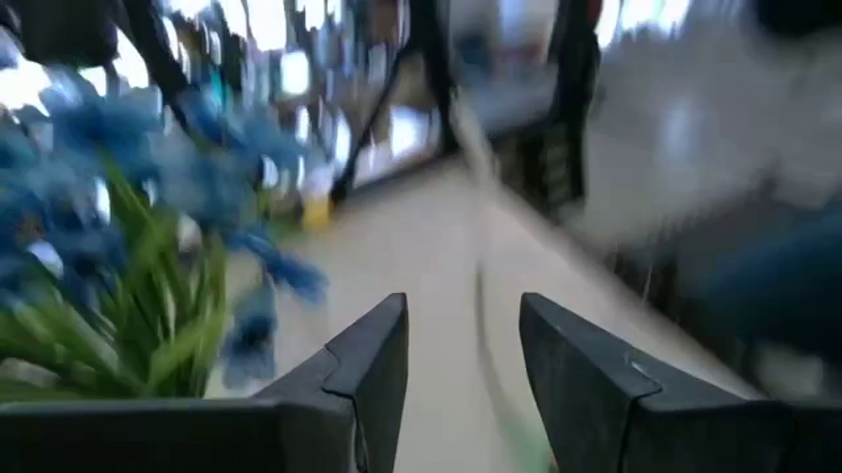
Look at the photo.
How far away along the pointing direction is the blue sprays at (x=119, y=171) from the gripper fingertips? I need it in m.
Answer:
0.046 metres
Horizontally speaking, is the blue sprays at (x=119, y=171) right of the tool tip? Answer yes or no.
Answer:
No
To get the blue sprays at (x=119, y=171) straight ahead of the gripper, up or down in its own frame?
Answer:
Up
